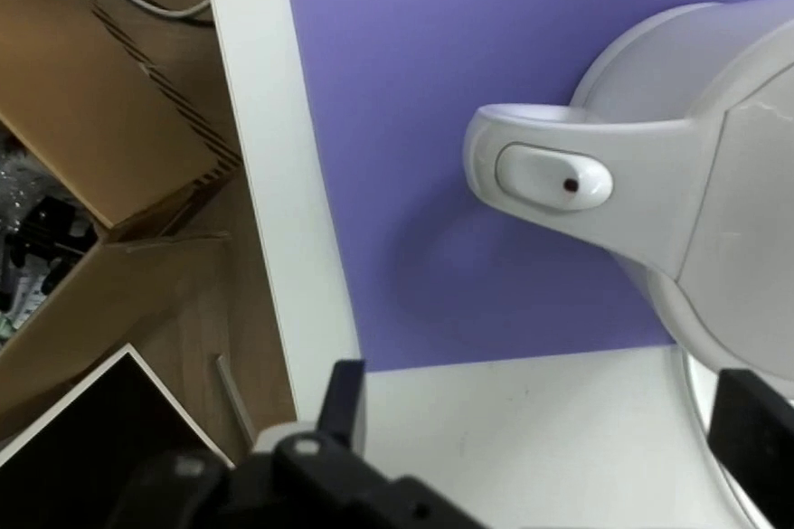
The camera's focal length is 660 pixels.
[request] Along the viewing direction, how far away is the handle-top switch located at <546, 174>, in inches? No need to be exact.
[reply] Its depth is about 8 inches.
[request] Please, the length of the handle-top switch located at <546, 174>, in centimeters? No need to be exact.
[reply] Estimated 4 centimeters.
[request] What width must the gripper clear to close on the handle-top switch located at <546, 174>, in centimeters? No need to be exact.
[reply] The handle-top switch located at <546, 174>: about 2 centimeters.
